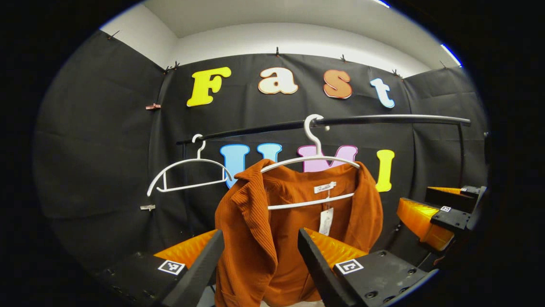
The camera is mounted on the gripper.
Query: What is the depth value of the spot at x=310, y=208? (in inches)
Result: It's about 12.1 inches away.
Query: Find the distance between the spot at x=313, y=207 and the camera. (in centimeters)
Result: Estimated at 30.9 centimeters.
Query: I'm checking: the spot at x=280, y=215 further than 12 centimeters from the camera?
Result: yep
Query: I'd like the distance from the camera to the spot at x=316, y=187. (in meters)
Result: About 0.314 meters.
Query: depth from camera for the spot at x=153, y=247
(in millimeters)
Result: Roughly 603 millimeters.
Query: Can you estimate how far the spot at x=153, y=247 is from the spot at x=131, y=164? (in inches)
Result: Somewhere around 25.7 inches.
